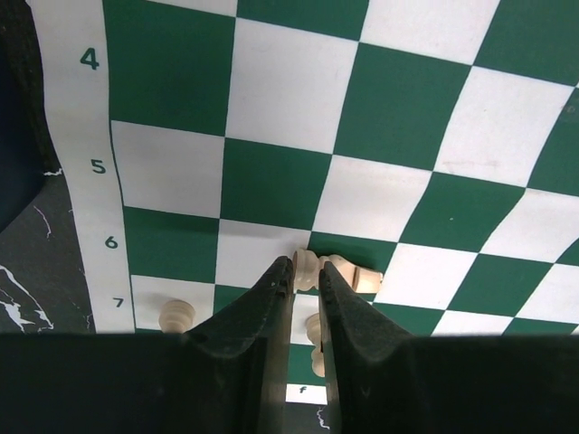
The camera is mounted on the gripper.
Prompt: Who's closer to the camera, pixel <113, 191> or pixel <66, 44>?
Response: Of pixel <113, 191> and pixel <66, 44>, the camera is closer to pixel <66, 44>.

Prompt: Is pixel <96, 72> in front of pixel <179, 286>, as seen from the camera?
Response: Yep.

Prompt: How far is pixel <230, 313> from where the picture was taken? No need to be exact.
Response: The estimated depth of pixel <230, 313> from the camera is 9cm.

